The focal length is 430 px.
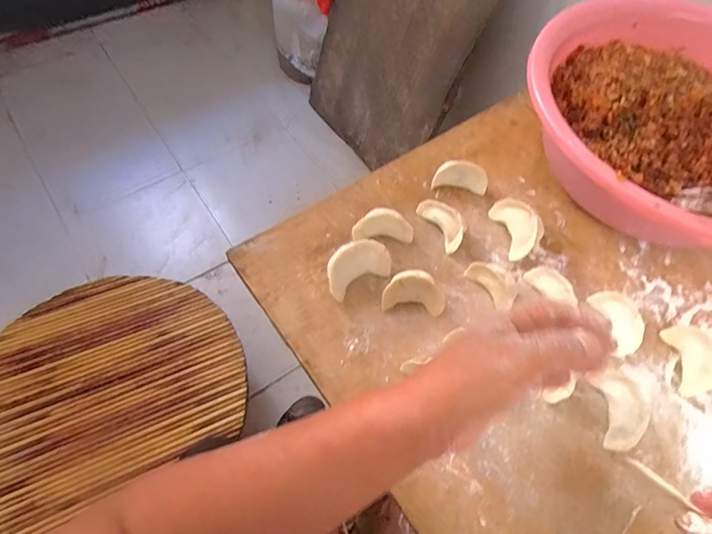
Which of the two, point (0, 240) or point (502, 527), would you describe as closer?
point (502, 527)

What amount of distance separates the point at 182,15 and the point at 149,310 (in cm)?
64.8

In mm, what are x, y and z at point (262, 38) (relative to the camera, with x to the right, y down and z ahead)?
(-236, -579, 1096)

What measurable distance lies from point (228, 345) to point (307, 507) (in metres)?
0.48

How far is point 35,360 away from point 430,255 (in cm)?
60.0

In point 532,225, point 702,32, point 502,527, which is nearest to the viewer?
point 502,527

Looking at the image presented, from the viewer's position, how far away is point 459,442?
0.880 feet

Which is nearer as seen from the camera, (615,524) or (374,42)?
(615,524)

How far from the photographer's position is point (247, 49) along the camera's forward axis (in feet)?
3.52

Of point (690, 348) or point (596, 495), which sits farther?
point (690, 348)

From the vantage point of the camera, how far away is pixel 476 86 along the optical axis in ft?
2.66

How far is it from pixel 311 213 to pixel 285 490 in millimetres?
260

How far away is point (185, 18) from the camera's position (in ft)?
3.07

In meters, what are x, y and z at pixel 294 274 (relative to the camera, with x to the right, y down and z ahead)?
(-0.058, 0.008, 0.412)

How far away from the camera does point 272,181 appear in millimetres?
1040

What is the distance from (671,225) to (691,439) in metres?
0.18

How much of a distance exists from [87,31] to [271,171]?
0.47 metres

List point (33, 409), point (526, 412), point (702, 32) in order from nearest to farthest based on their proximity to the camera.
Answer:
point (526, 412) < point (702, 32) < point (33, 409)

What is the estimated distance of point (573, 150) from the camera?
1.229ft

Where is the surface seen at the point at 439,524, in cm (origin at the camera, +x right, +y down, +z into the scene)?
(6.3, 19.4, 32.6)

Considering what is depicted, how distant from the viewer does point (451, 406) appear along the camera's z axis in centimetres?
25.3

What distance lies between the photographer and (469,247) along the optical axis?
44.2cm

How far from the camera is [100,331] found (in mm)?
680
